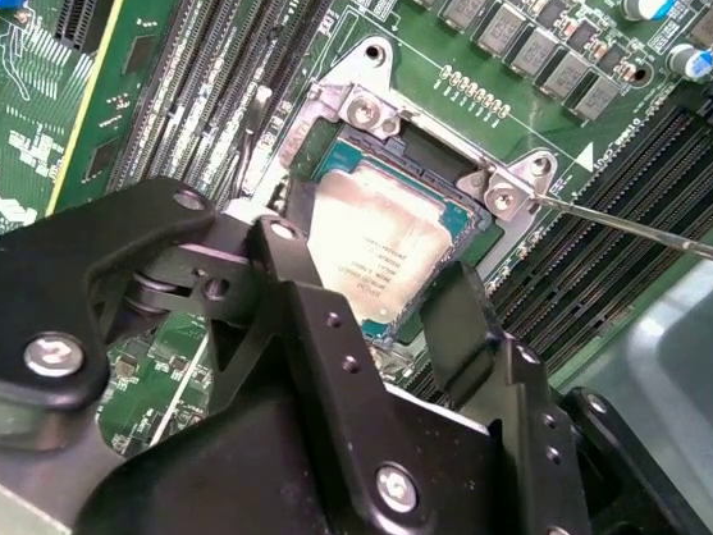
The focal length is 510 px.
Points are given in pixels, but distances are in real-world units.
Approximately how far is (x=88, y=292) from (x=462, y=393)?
0.088 meters

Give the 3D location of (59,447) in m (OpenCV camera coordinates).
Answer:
(-0.037, 0.022, 0.061)

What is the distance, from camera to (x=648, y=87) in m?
0.137

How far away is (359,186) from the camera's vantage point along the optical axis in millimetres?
143

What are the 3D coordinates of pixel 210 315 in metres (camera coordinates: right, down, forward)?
(-0.031, 0.010, 0.108)

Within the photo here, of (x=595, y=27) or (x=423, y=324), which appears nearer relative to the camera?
(x=595, y=27)

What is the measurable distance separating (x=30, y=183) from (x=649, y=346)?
204 mm

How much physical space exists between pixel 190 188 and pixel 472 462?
8.0 centimetres

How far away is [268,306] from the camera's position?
98mm

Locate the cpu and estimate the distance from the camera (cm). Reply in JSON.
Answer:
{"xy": [374, 237], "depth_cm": 14.9}

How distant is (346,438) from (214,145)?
0.341ft

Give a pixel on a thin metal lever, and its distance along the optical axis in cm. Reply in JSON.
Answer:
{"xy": [652, 234], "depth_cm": 10.9}

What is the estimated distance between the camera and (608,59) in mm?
134

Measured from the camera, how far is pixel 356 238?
0.150 m

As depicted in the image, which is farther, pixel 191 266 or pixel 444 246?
pixel 444 246

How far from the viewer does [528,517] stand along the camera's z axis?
0.234 feet

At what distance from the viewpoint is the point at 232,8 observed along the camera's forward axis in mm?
127

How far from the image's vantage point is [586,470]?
0.353 ft

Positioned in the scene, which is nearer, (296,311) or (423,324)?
(296,311)
